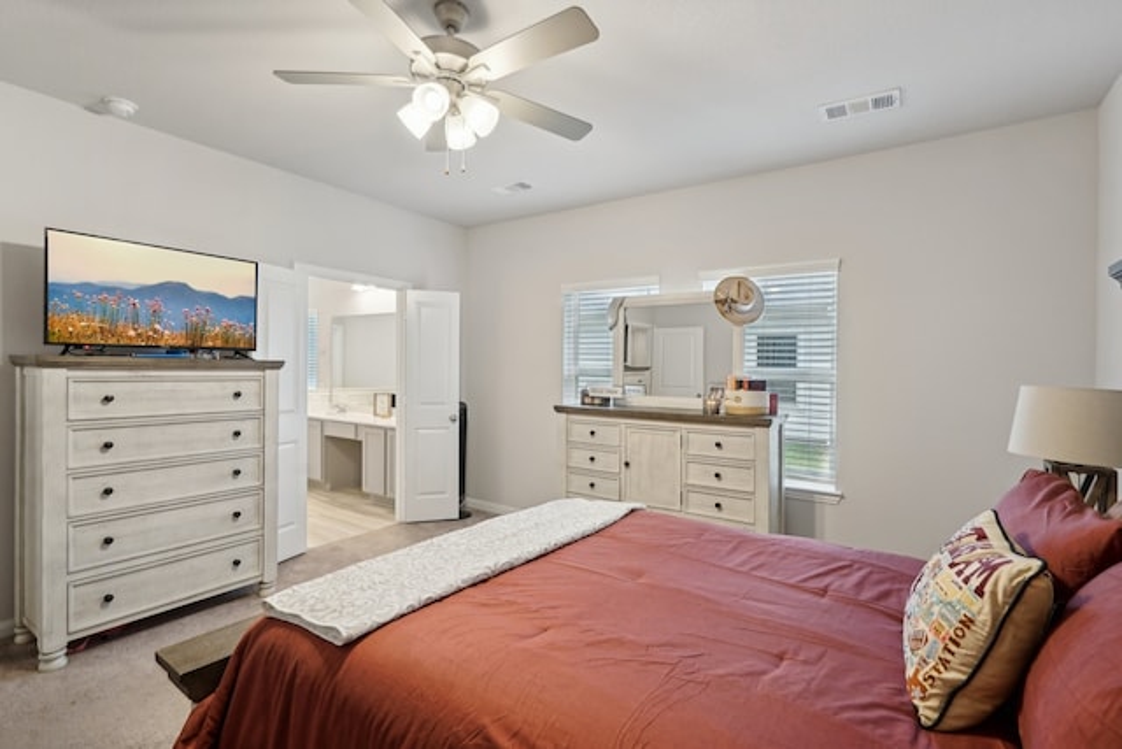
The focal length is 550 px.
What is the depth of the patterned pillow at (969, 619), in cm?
98.9
